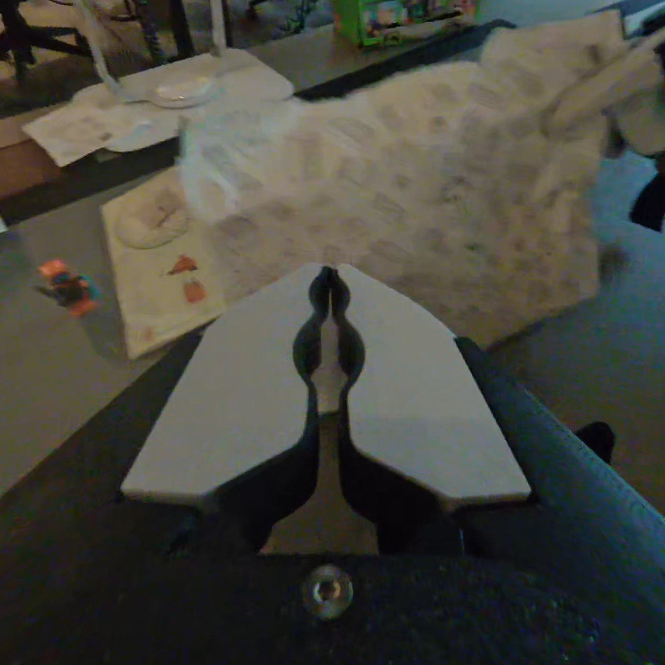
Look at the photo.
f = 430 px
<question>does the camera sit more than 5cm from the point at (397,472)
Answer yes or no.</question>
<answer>Yes</answer>
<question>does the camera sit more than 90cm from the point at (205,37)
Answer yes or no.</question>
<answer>Yes</answer>
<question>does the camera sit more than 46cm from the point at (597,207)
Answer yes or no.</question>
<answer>No</answer>
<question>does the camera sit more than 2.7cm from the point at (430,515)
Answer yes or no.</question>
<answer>Yes</answer>
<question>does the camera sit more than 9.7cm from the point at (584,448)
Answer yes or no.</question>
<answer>No</answer>
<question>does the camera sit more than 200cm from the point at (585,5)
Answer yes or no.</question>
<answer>No</answer>
